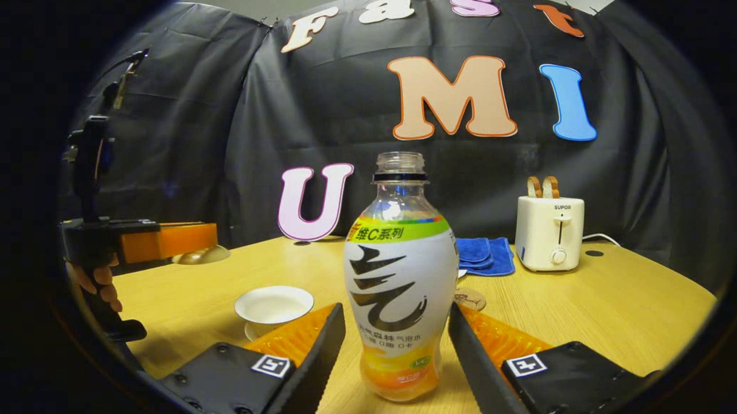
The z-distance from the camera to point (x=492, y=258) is 0.46 meters.
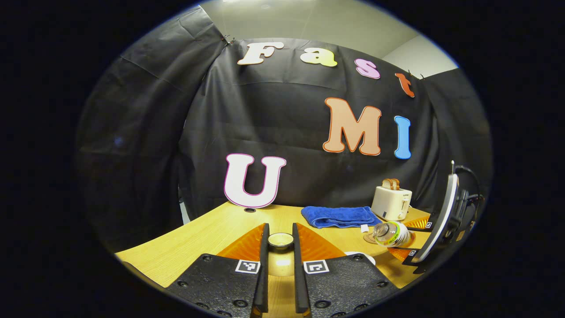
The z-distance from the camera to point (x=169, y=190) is 0.48 meters.
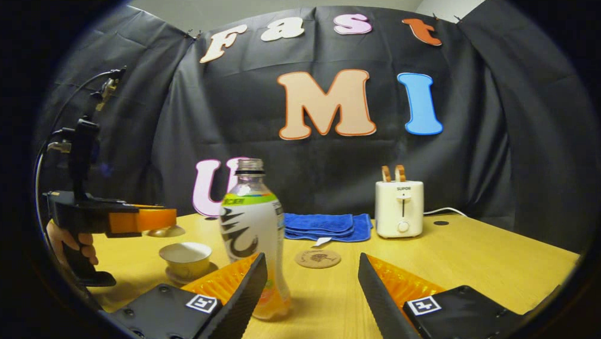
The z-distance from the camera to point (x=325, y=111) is 0.72 meters.
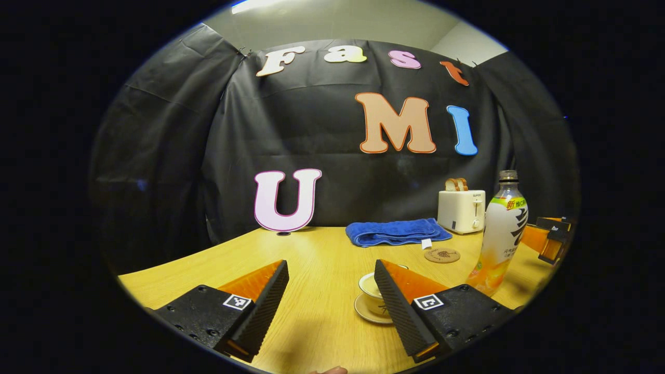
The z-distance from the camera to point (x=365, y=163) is 0.65 meters.
